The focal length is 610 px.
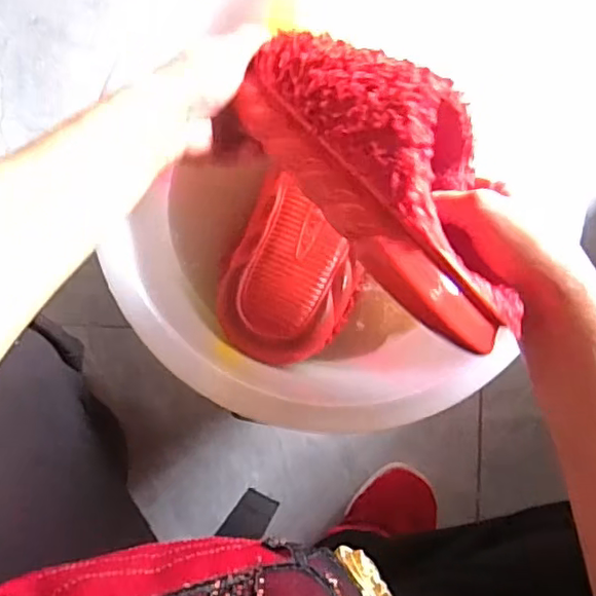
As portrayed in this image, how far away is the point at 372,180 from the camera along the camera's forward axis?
0.308 metres

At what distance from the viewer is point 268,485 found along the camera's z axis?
67.0cm

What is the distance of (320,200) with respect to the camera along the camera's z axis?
1.111 ft

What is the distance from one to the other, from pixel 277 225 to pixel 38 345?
220mm

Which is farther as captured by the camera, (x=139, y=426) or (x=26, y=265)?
(x=139, y=426)

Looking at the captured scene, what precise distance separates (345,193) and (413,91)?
2.48 inches

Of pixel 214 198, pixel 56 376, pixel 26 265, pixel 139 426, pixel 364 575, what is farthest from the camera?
pixel 139 426

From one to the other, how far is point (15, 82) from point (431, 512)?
634 mm

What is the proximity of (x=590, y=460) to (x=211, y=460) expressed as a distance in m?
0.430

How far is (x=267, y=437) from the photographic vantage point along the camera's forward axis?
67.1cm

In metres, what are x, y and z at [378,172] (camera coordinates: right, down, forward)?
(0.040, -0.063, 0.306)

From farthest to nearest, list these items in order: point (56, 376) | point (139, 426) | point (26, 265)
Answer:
point (139, 426) → point (56, 376) → point (26, 265)

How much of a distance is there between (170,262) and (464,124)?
240 millimetres

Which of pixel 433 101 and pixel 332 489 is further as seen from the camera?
pixel 332 489

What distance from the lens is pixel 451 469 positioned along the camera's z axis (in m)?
0.682

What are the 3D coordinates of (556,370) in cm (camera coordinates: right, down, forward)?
(14.1, 4.0, 33.2)

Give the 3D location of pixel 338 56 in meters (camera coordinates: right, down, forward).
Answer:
(0.024, -0.141, 0.356)

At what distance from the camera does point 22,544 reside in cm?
33.9

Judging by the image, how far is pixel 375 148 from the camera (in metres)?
0.313

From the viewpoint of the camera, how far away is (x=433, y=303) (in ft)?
0.940

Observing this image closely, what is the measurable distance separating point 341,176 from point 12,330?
7.29 inches

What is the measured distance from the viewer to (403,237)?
0.293 m

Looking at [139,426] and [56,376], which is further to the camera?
[139,426]
